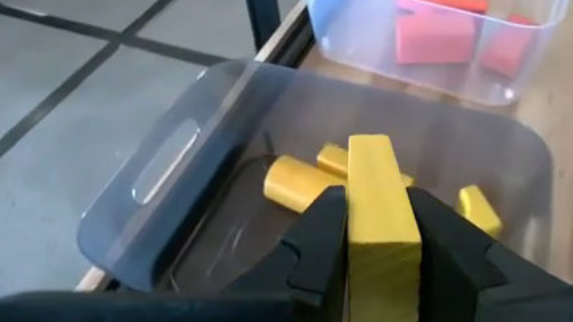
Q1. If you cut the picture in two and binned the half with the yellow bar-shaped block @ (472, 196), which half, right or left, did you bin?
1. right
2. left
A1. 1. right

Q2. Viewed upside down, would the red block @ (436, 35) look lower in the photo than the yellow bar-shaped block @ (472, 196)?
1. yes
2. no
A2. 1. yes

